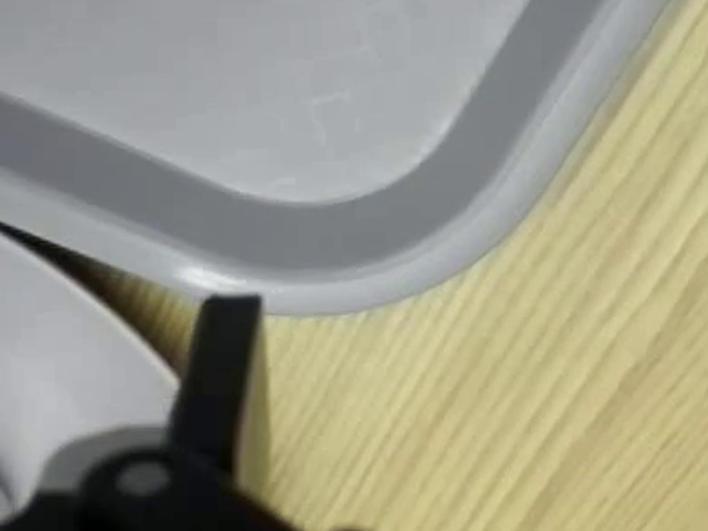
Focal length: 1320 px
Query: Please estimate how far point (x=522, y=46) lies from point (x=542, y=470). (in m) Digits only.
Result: 0.118
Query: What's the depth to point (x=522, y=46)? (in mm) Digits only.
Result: 268
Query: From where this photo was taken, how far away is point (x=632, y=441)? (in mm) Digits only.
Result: 331
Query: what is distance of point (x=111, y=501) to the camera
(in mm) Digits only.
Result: 110
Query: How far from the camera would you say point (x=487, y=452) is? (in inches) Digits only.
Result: 13.1
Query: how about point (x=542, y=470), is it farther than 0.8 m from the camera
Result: no
